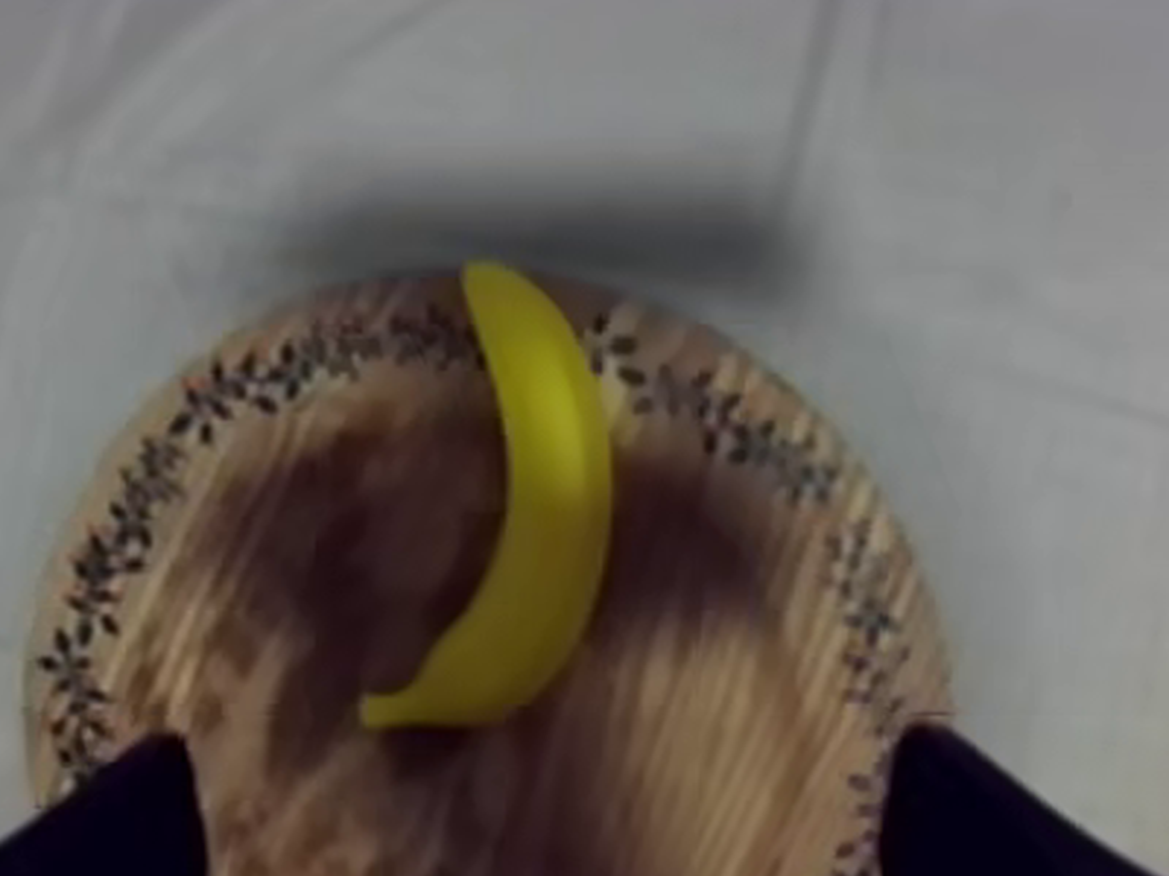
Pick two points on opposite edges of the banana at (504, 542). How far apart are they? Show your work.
Actual size ≈ 12.8 cm
Edge pixels: (462, 725), (558, 310)
Size in pixels = √((558 - 462)² + (725 - 310)²) = 426 px
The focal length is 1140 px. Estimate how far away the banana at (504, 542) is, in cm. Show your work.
Distance from the camera = focal length · actual size / size in pixels = 1140 · 12.8 / 426 = 34.3 cm
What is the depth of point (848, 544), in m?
0.344
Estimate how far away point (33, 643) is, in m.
0.355
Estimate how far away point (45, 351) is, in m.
0.367
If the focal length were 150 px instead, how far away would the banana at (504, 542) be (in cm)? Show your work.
Distance from the camera = focal length · actual size / size in pixels = 150 · 12.8 / 426 = 4.5 cm
